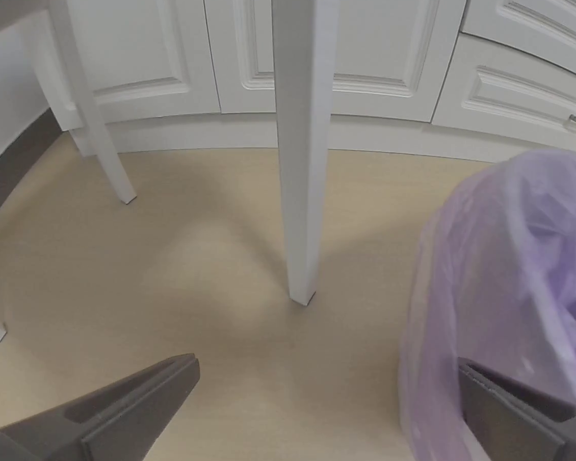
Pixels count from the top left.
- the spot at (209, 71) depth from viewpoint (inches): 16
- range the spot at (158, 96) to the spot at (209, 71) (inches): 4
- more distant: the spot at (465, 40) or the spot at (158, 96): spot at (158, 96)
- the spot at (230, 224) camera depth (inches): 16
- the spot at (192, 164) vs the spot at (102, 231) nearer camera: spot at (102, 231)
- spatial distance the spot at (398, 187) to the spot at (192, 164) (inches): 16
- direct distance the spot at (230, 224)–the spot at (102, 231) (inches): 9
